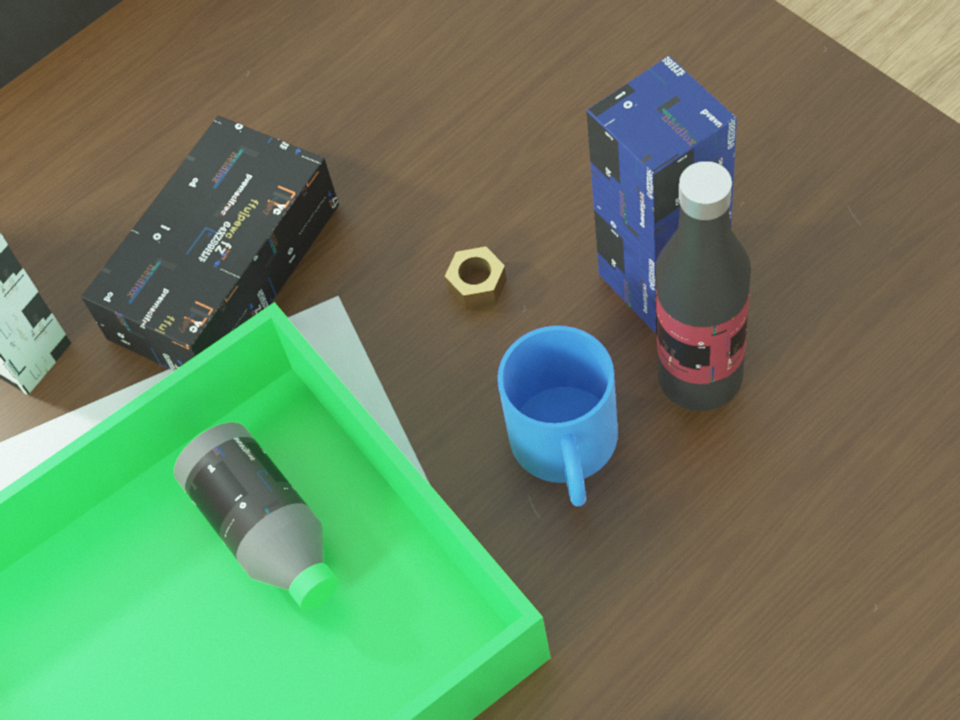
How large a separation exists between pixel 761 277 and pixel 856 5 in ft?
3.44

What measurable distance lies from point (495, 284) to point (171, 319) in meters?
0.23

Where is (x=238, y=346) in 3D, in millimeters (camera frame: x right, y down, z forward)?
(-167, -9, 1113)

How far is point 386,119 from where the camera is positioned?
128.6cm

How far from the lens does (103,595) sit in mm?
1102

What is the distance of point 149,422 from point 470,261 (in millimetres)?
263

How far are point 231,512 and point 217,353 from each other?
0.12 m

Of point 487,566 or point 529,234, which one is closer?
point 487,566

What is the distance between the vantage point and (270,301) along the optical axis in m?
1.21

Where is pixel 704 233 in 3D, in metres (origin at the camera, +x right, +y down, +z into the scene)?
(0.134, -0.076, 0.962)

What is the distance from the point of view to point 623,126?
1013 mm

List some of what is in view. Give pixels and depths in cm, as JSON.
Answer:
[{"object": "box", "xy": [649, 170], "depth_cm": 99.5}]

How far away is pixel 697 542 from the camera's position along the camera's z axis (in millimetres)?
1079

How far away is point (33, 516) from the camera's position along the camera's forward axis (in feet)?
3.60

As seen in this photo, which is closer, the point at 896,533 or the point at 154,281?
the point at 896,533

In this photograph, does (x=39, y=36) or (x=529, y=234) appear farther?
(x=39, y=36)

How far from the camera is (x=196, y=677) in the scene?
106.6 cm

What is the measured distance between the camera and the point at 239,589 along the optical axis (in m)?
1.09
